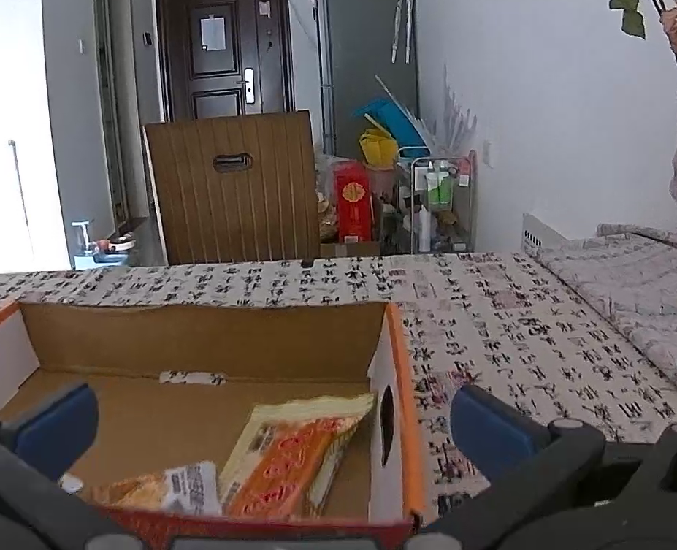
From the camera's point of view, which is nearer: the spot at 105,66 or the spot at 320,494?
spot at 320,494

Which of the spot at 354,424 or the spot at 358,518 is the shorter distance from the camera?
spot at 358,518

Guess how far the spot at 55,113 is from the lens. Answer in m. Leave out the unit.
2.5

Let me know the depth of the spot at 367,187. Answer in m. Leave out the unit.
2.0

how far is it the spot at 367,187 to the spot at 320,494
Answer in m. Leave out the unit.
1.7

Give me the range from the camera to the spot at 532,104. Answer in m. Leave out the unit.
1.5

